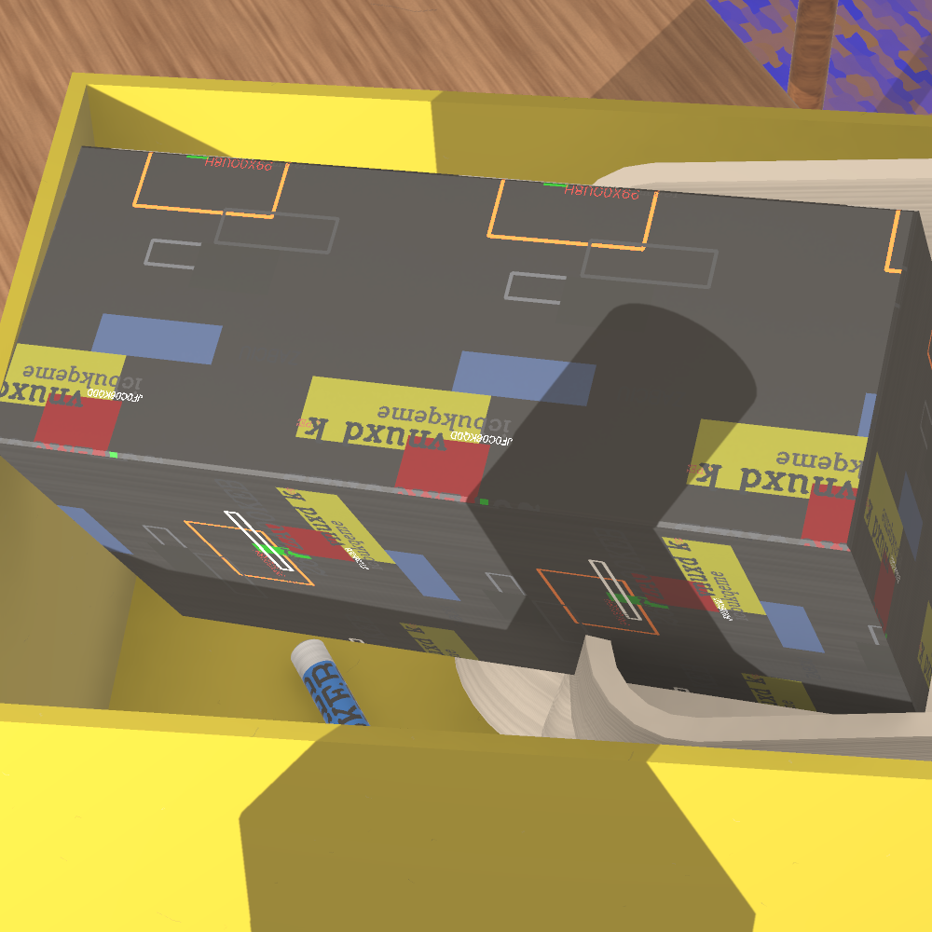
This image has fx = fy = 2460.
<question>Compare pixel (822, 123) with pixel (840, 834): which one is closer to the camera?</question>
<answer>pixel (840, 834)</answer>
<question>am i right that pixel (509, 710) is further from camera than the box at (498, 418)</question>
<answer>yes</answer>
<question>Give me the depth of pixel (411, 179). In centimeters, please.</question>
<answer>47.9 centimeters</answer>
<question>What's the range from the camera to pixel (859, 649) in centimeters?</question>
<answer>47.3 centimeters</answer>
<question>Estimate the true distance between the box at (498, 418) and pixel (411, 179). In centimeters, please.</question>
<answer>5.6 centimeters</answer>
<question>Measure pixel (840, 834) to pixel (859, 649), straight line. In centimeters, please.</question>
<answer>4.1 centimeters</answer>
